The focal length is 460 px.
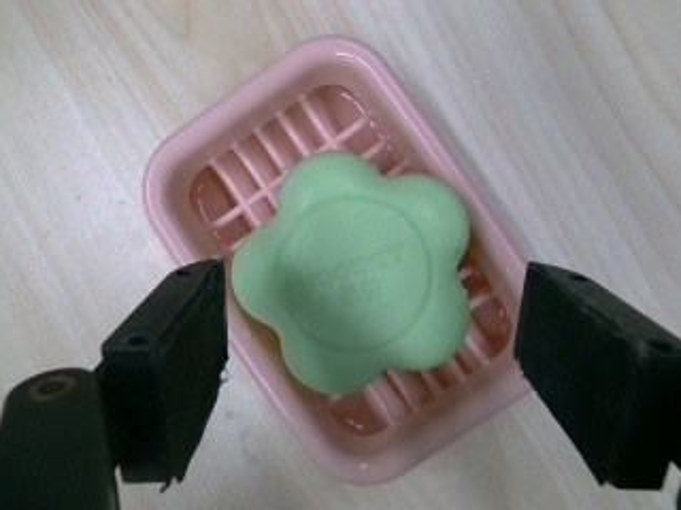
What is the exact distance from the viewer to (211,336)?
0.289 ft

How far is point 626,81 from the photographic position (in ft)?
0.532

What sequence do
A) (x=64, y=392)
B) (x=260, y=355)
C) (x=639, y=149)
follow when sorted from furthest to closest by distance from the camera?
(x=639, y=149) > (x=260, y=355) > (x=64, y=392)

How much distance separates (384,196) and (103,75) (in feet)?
0.410

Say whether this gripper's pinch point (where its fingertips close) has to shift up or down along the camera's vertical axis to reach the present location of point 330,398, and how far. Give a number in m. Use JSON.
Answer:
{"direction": "down", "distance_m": 0.040}

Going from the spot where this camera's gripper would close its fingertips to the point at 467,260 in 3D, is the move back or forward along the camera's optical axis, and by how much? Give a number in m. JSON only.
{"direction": "forward", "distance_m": 0.036}

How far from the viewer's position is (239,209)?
0.501ft

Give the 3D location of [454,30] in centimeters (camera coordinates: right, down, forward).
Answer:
(4.0, -7.9, 16.4)

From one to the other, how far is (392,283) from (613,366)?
0.054 m

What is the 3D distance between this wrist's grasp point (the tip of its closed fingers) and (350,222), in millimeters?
15

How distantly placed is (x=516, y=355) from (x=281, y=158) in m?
0.093

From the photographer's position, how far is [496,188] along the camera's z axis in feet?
0.542

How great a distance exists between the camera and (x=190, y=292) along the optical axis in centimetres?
8.1

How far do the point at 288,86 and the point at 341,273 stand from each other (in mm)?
62

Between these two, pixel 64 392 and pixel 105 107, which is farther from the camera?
pixel 105 107

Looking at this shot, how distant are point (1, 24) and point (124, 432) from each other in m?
0.182

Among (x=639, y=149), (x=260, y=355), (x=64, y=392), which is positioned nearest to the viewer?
(x=64, y=392)

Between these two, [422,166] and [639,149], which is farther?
[639,149]

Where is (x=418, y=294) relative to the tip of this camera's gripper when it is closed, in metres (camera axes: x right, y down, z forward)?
(0.014, 0.003, 0.003)

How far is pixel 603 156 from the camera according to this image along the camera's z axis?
16.3 cm

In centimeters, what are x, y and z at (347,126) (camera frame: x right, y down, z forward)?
(0.2, -4.3, 15.4)

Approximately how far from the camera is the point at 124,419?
67 millimetres

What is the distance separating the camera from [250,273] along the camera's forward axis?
11.9 cm

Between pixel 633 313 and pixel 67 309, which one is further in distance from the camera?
pixel 67 309

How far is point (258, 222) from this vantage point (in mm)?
151

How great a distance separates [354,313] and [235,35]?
4.57 inches

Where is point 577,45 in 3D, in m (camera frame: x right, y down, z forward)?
(0.083, -0.073, 0.162)
